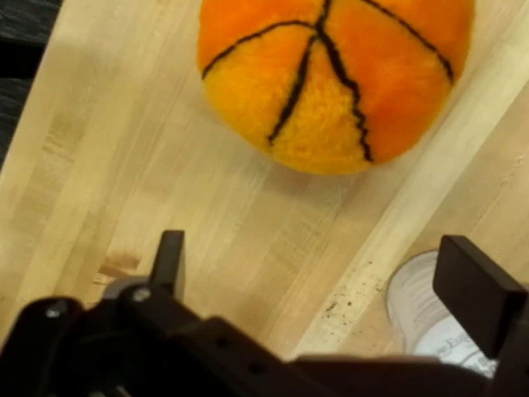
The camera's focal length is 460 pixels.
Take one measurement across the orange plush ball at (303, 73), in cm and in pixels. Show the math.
Actual size: about 12.4 cm
Opposite edges: (201, 73), (460, 73)
Size in pixels = 460 - 201 = 259 px
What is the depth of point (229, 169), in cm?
32.3
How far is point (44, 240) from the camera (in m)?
0.364
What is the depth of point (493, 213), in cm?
29.8
